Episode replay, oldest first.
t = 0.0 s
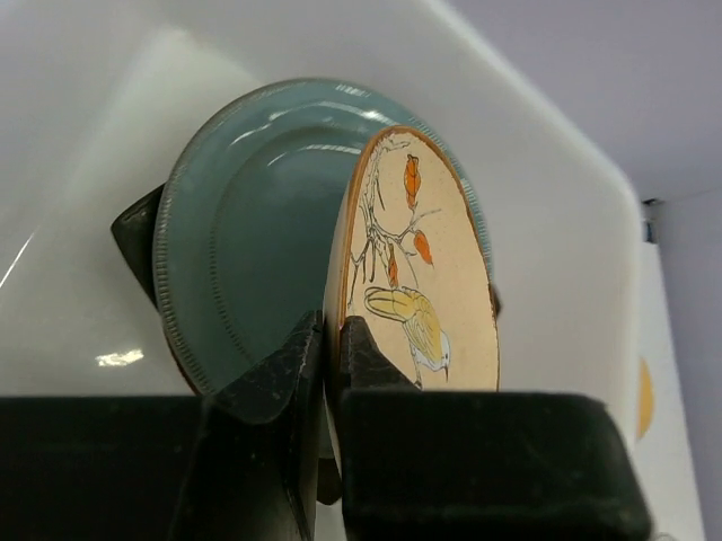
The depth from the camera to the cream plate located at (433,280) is 19 centimeters.
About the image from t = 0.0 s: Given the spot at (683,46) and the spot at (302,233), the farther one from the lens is the spot at (683,46).
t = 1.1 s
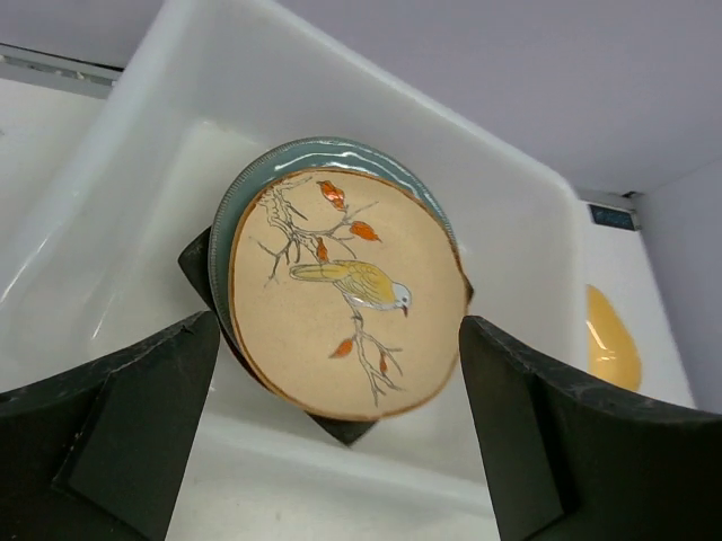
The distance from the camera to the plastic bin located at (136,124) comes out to 27 centimeters.
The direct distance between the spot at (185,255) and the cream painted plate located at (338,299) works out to 12 centimeters.
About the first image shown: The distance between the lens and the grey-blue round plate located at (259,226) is 22 centimeters.
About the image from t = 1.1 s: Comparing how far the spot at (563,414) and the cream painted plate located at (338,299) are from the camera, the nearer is the spot at (563,414).
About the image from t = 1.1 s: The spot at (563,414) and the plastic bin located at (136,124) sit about 28 centimeters from each other.
